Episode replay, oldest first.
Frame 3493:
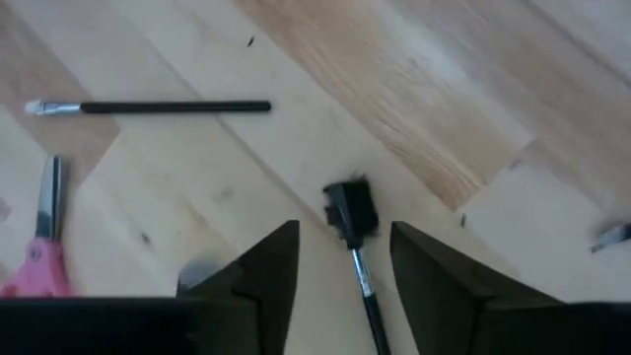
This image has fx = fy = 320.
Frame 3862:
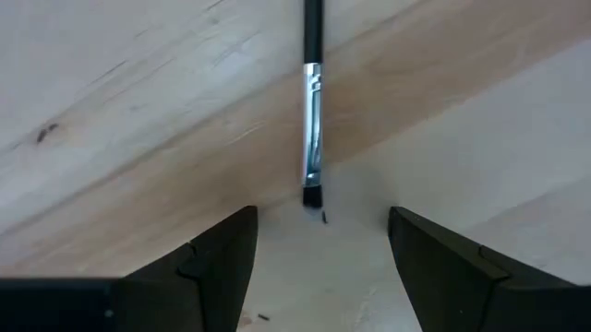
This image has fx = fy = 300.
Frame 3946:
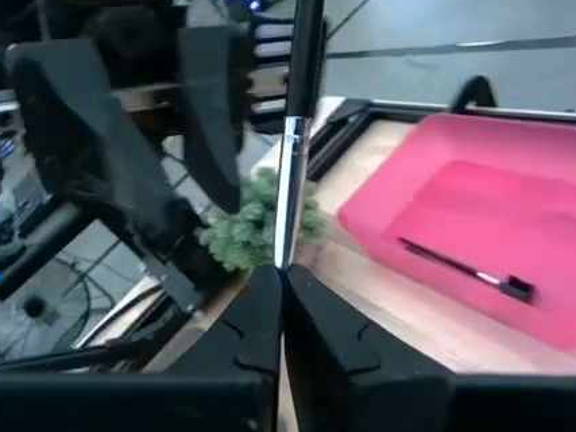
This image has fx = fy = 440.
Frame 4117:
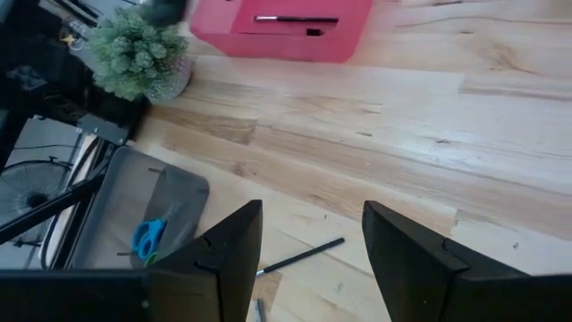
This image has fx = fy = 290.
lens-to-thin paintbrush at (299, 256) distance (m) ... 0.332
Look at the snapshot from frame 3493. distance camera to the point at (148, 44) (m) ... 0.165
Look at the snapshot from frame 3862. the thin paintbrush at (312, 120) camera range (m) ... 0.103
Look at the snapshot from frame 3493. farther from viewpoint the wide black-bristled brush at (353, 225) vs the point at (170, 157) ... point at (170, 157)
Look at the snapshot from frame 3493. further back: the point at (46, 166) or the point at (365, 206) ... point at (46, 166)
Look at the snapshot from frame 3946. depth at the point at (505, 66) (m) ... 2.138
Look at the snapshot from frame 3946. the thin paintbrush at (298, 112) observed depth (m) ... 0.099
